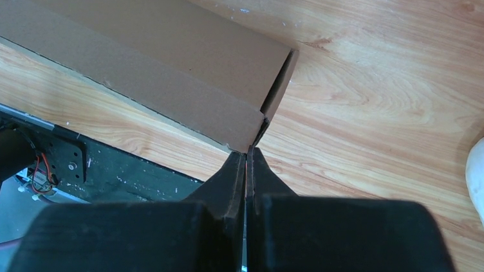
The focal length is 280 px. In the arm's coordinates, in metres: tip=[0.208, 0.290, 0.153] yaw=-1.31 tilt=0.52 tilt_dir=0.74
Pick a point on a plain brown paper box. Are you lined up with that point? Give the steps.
Plain brown paper box: at (203, 70)
Where the gripper would land: (277, 82)
Gap right in the image ≈ -0.024 m
Gap up in the image ≈ 0.038 m
Image right, in the arm's axes = (cos(yaw), sin(yaw)) = (cos(-1.31), sin(-1.31)) = (0.258, -0.966)
Image up, in the arm's axes = (-sin(yaw), cos(yaw)) = (0.966, 0.258)
Move = gap right × image right + gap up × image up = -0.024 × (0.258, -0.966) + 0.038 × (0.966, 0.258) = (0.031, 0.033) m
Target = tip + move = (0.208, 0.290) + (0.031, 0.033) = (0.239, 0.323) m
Length of the move = √(0.031² + 0.033²) = 0.045 m
Lined up (within 0.02 m)? 0.045 ≥ 0.02, so no
